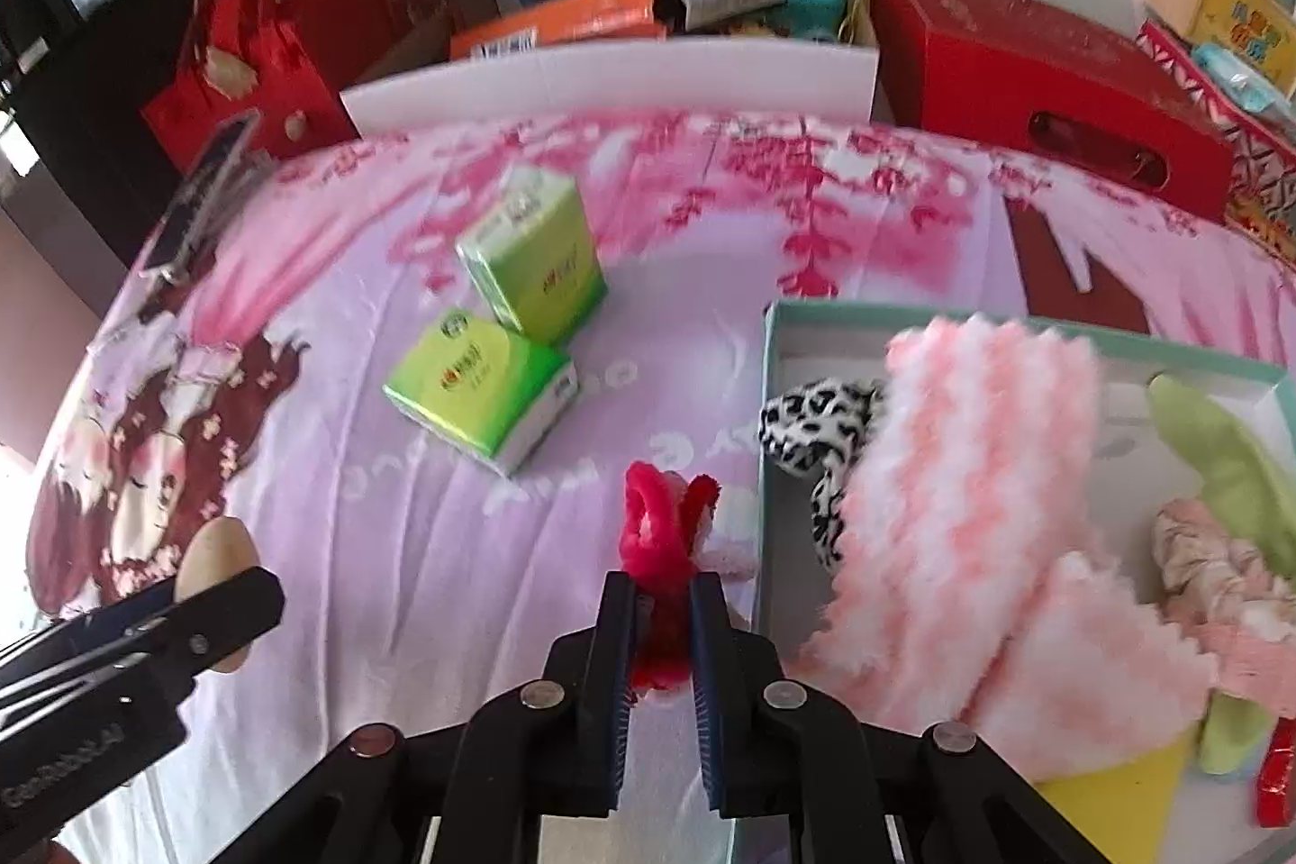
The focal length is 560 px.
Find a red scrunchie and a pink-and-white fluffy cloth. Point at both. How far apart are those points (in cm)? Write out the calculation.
Red scrunchie: pixel (661, 580), depth ≈ 12.5 cm
Pink-and-white fluffy cloth: pixel (959, 490), depth ≈ 10.9 cm
Gap in the image plane ≈ 6.9 cm
Depth gap = 12.5 − 10.9 = 1.6 cm
Straight-line distance = √(gap in the image plane² + depth gap²) = √(6.9² + 1.6²) = 7.1 cm
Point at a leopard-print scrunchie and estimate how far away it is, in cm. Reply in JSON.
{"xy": [811, 429], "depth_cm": 13.4}
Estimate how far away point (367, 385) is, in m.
0.23
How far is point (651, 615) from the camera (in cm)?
12.3
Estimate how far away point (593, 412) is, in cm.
20.8
